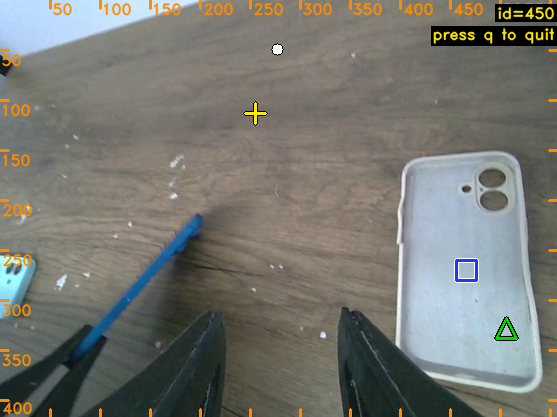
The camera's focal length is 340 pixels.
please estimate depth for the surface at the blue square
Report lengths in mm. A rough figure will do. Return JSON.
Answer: {"estimate_mm": 221}
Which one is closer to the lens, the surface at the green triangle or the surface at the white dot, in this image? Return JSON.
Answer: {"estimate": "surface at the green triangle"}
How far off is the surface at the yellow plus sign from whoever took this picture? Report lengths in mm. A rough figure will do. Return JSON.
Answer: {"estimate_mm": 370}
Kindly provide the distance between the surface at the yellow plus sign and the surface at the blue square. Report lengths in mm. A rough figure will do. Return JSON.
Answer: {"estimate_mm": 255}
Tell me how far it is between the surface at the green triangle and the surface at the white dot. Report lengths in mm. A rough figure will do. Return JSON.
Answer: {"estimate_mm": 353}
